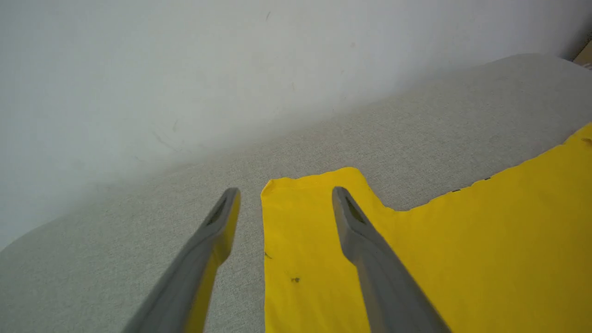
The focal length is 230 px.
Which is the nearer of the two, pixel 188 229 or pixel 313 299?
pixel 313 299

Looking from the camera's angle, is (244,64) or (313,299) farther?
(244,64)

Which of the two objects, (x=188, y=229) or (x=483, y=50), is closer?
(x=188, y=229)

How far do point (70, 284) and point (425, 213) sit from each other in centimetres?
39.1

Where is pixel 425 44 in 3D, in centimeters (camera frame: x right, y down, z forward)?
(27.2, -24.0, 46.2)

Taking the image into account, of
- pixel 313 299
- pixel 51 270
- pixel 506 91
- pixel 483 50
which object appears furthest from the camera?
pixel 483 50

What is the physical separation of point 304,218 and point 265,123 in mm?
270

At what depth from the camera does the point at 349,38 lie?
1.304 ft

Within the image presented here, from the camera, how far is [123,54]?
0.295 metres

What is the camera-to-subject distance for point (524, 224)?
8.45 inches

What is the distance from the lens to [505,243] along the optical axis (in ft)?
0.674

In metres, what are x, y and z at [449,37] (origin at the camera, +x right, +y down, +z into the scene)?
(0.330, -0.261, 0.469)

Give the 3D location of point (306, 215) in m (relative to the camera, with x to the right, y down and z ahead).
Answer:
(0.013, 0.059, 0.245)

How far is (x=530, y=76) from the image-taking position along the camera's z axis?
0.387m

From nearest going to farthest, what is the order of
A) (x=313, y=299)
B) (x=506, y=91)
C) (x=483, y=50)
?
(x=313, y=299), (x=506, y=91), (x=483, y=50)

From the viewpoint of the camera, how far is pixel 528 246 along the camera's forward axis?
0.202 metres

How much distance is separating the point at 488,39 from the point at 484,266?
1.853 feet

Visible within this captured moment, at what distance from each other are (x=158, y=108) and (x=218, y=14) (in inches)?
7.03

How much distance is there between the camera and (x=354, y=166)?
0.288 meters

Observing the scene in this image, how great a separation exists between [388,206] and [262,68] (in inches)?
11.49

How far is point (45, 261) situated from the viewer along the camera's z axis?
0.865 feet

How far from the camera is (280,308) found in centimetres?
19.3

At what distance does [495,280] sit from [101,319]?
1.195 feet
